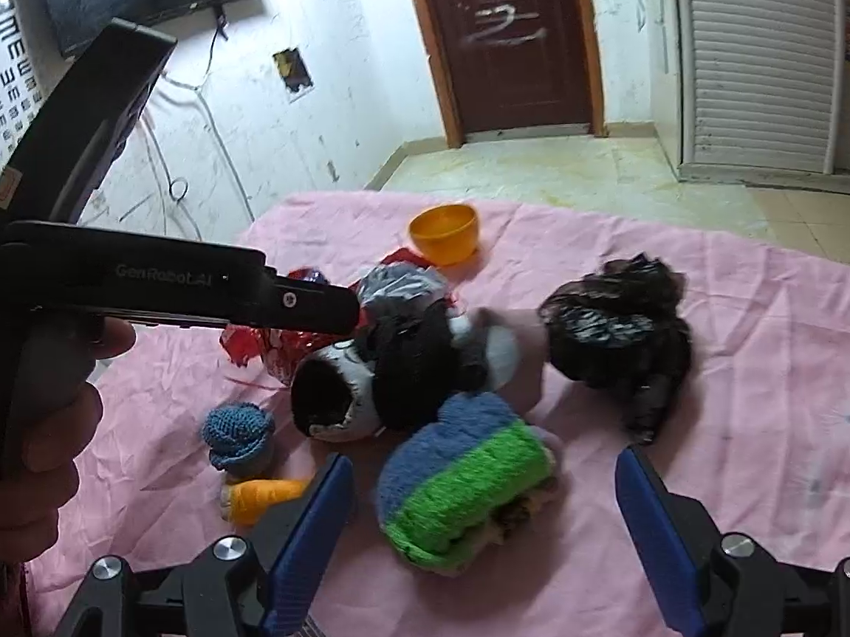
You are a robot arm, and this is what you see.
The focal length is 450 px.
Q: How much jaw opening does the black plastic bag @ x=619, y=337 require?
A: about 55 millimetres
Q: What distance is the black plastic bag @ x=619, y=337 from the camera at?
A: about 152 millimetres
